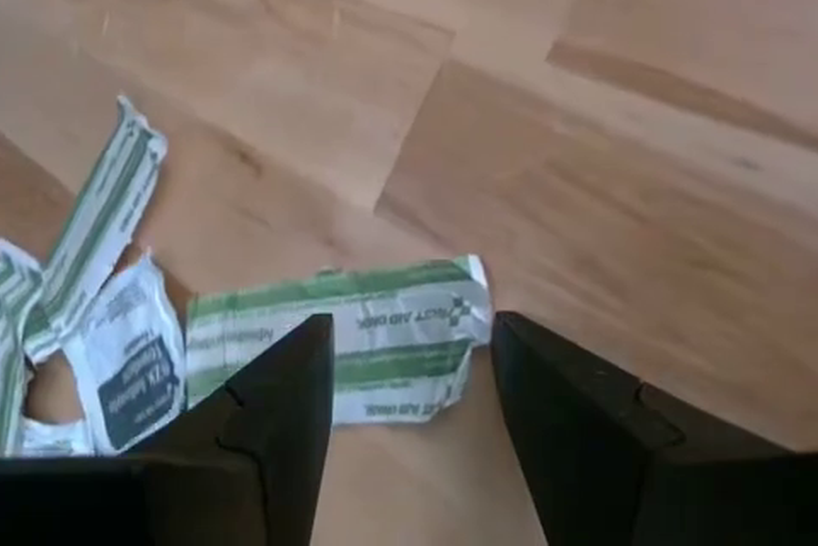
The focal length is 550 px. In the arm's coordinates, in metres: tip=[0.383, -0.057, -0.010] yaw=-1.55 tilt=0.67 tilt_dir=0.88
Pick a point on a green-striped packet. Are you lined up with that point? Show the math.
Green-striped packet: at (411, 313)
Where the gripper would land if it went straight down: (422, 333)
Offset right in the picture: about -0.001 m
Offset up in the picture: about 0.004 m
Picture right, in the arm's axes = (cos(yaw), sin(yaw)) = (cos(-1.55), sin(-1.55)) = (0.021, -1.000)
Picture up, in the arm's axes = (-sin(yaw), cos(yaw)) = (1.000, 0.021)
Move = offset right * picture right + offset up * picture up = -0.001 * (0.021, -1.000) + 0.004 * (1.000, 0.021) = (0.004, 0.001) m
Target = tip + move = (0.383, -0.057) + (0.004, 0.001) = (0.387, -0.056) m
Length of the move = sqrt(0.004^2 + 0.001^2) = 0.004 m
Lined up (within 0.02 m)? 0.004 < 0.02, so yes
